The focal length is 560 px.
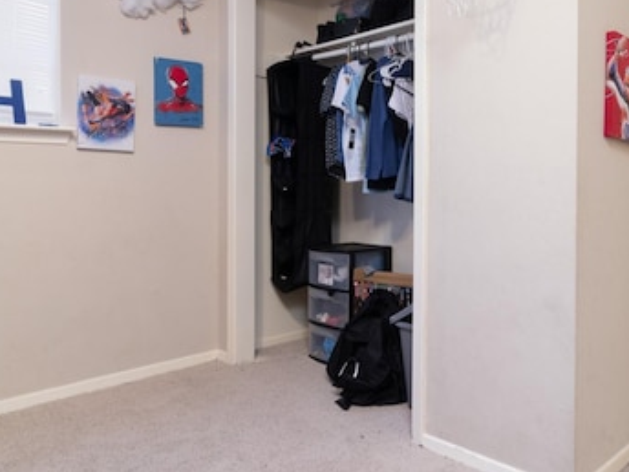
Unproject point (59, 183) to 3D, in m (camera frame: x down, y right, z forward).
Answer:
(-0.23, -1.04, 2.43)

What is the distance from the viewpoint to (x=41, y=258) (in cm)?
243

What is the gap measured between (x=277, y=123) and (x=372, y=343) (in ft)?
4.22

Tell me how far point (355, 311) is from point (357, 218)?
0.67 metres

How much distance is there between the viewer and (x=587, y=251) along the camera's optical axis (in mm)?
1523

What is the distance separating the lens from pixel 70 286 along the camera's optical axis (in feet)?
8.23

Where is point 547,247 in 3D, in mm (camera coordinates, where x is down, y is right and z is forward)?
(32, 661, 1535)

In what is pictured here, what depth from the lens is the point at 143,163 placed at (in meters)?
2.65

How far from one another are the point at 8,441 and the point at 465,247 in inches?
66.9

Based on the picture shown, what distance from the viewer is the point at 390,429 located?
6.85ft

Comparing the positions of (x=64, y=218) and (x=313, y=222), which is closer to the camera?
(x=64, y=218)

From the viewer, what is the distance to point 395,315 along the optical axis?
7.89 feet

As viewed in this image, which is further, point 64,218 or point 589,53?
point 64,218

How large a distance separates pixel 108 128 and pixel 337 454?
1.65 meters

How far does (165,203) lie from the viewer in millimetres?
2752

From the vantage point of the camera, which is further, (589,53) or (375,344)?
(375,344)

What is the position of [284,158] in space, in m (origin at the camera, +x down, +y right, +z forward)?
(-0.42, -0.15, 2.97)

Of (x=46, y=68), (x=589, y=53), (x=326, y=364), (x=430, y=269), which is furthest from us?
(x=326, y=364)

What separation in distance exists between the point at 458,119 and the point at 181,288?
1666mm

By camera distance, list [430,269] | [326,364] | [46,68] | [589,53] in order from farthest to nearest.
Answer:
[326,364], [46,68], [430,269], [589,53]

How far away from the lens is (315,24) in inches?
130

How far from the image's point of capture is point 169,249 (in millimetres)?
2784

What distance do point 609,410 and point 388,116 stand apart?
4.76ft
